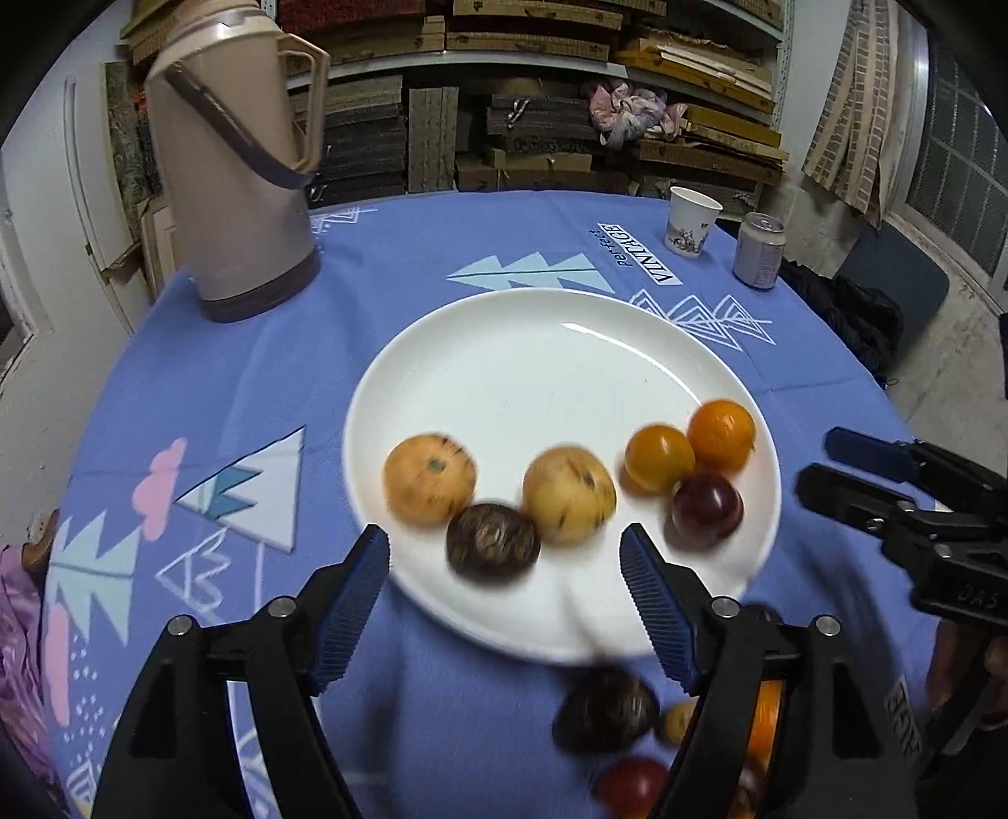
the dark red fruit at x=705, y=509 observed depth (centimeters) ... 16.8
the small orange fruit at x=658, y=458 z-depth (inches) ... 7.5
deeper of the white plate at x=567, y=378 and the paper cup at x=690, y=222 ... paper cup
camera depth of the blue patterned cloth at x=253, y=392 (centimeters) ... 26.1
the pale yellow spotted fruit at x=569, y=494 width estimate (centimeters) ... 4.3
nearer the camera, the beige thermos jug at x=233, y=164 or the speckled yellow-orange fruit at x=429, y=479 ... speckled yellow-orange fruit
